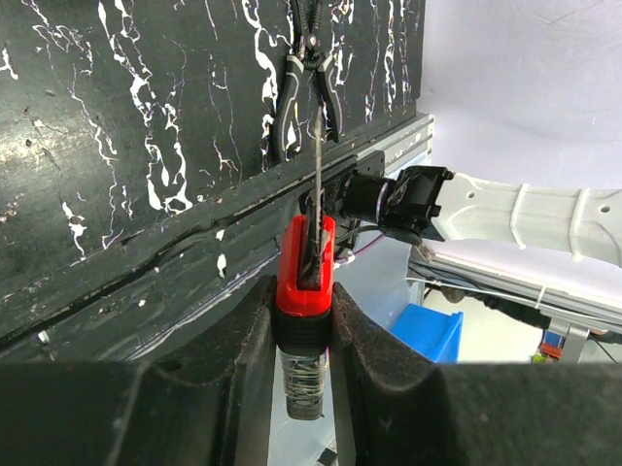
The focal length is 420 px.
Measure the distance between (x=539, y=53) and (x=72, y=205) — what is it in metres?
0.643

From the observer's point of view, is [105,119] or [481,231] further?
[481,231]

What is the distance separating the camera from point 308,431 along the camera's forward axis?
0.673m

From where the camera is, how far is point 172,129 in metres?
0.334

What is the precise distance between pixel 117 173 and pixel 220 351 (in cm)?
26.3

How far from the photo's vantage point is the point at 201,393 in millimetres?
50

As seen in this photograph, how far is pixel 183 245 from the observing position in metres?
0.374

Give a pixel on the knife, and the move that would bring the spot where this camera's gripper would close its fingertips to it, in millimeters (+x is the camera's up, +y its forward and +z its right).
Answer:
(304, 267), offset (10, -33, 2)

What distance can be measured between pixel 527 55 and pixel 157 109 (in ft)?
1.835

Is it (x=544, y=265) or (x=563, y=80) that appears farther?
(x=544, y=265)

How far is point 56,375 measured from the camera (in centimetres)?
3.3

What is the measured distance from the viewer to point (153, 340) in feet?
1.211

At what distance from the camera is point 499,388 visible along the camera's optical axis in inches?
1.28

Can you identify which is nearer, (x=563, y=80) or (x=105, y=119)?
(x=105, y=119)

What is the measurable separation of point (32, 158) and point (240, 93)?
18.6 centimetres

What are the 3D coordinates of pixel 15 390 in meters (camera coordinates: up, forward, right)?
(-0.012, 0.032, -0.023)

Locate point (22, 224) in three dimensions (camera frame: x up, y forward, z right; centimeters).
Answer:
(0.5, 26.1, -18.1)

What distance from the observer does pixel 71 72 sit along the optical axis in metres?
0.263
